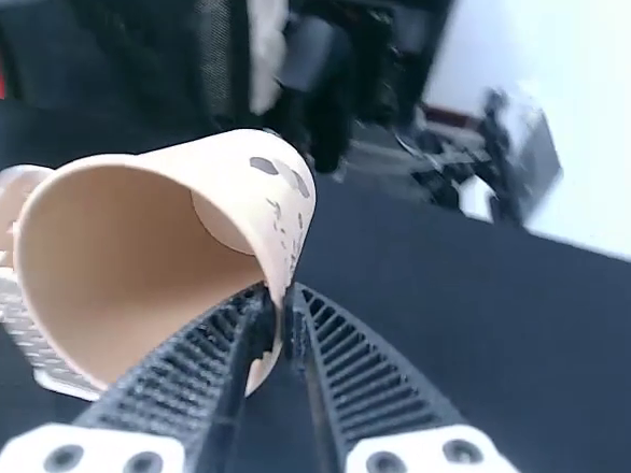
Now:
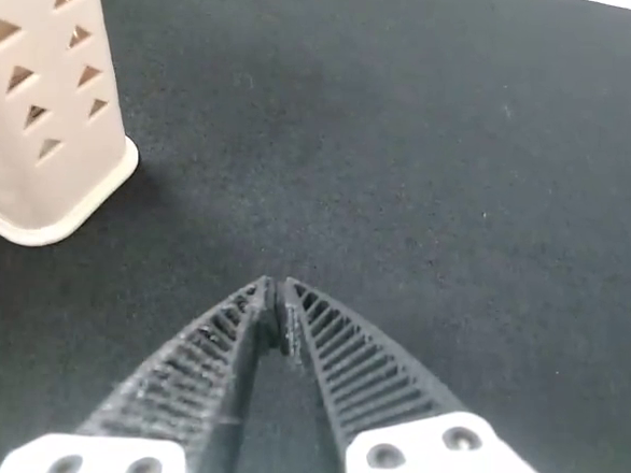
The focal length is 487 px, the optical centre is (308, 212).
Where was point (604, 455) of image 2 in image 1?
out of view
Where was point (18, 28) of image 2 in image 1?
hidden
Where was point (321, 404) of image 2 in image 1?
on the gripper
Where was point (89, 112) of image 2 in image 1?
hidden
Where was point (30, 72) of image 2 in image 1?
hidden
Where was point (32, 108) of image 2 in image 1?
hidden
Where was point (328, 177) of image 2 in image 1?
hidden
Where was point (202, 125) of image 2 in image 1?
hidden
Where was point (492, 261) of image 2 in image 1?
hidden
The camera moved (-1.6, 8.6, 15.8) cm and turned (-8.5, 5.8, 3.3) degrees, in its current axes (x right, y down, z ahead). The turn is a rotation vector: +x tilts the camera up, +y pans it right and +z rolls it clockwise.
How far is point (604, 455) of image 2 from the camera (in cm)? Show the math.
In image 1: out of view, so can't triangulate
Depth ≈ 18.2 cm
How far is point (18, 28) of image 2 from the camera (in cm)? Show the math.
In image 1: hidden, so can't triangulate
Depth ≈ 14.1 cm
